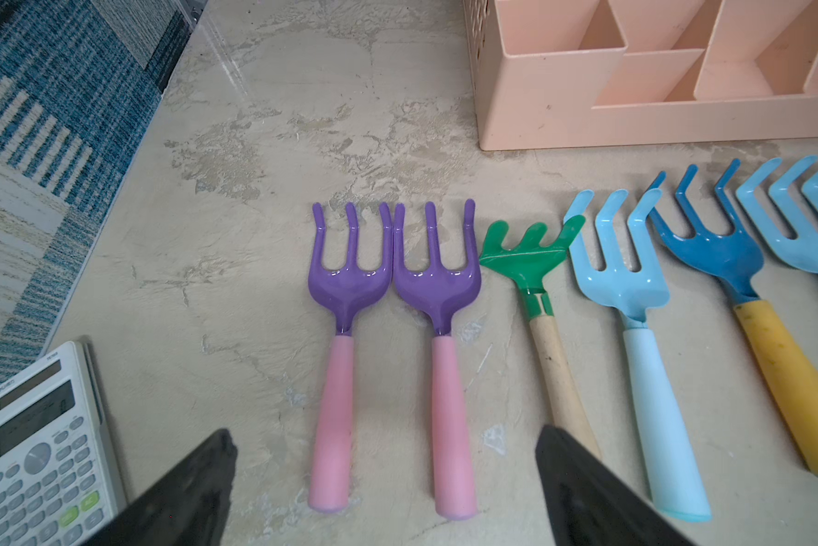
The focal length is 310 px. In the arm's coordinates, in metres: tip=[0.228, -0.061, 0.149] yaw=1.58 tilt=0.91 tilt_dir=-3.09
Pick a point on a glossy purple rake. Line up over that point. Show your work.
Glossy purple rake: pixel (439, 290)
Where the gripper would land: (403, 434)
Gap right in the picture: about 0.032 m
Gap up in the picture: about 0.098 m
Picture right, in the arm's axes = (cos(yaw), sin(yaw)) = (cos(1.58), sin(1.58)) = (-0.009, 1.000)
Picture up, in the arm's axes = (-sin(yaw), cos(yaw)) = (-1.000, -0.009)
Move = gap right * picture right + gap up * picture up = 0.032 * (-0.009, 1.000) + 0.098 * (-1.000, -0.009) = (-0.098, 0.031) m
Target = tip + move = (0.228, -0.061) + (-0.098, 0.031) = (0.130, -0.030) m
Length of the move = sqrt((-0.098)^2 + 0.031^2) = 0.103 m
Lined up already (within 0.02 m)? 0.103 >= 0.02, so no
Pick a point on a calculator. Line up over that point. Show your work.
Calculator: pixel (55, 493)
Where the gripper would land: (403, 434)
Gap right in the picture: about -0.237 m
Gap up in the picture: about -0.035 m
Picture right, in the arm's axes = (cos(yaw), sin(yaw)) = (cos(1.58), sin(1.58)) = (-0.009, 1.000)
Picture up, in the arm's axes = (-sin(yaw), cos(yaw)) = (-1.000, -0.009)
Move = gap right * picture right + gap up * picture up = -0.237 * (-0.009, 1.000) + (-0.035) * (-1.000, -0.009) = (0.037, -0.237) m
Target = tip + move = (0.228, -0.061) + (0.037, -0.237) = (0.265, -0.298) m
Length of the move = sqrt(0.037^2 + (-0.237)^2) = 0.240 m
Lined up already (within 0.02 m)? 0.240 >= 0.02, so no
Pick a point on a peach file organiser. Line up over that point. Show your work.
Peach file organiser: pixel (590, 72)
Where the gripper would land: (403, 434)
Gap right in the picture: about 0.144 m
Gap up in the picture: about 0.224 m
Picture right, in the arm's axes = (cos(yaw), sin(yaw)) = (cos(1.58), sin(1.58)) = (-0.009, 1.000)
Picture up, in the arm's axes = (-sin(yaw), cos(yaw)) = (-1.000, -0.009)
Move = gap right * picture right + gap up * picture up = 0.144 * (-0.009, 1.000) + 0.224 * (-1.000, -0.009) = (-0.225, 0.142) m
Target = tip + move = (0.228, -0.061) + (-0.225, 0.142) = (0.003, 0.081) m
Length of the move = sqrt((-0.225)^2 + 0.142^2) = 0.266 m
Lined up already (within 0.02 m)? 0.266 >= 0.02, so no
